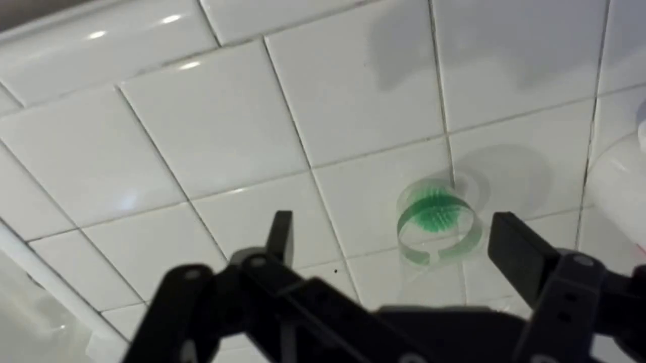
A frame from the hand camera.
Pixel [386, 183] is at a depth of 12.6 in.
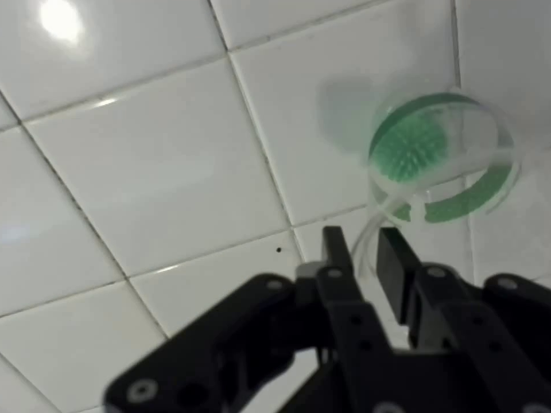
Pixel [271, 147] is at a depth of 9.4 in.
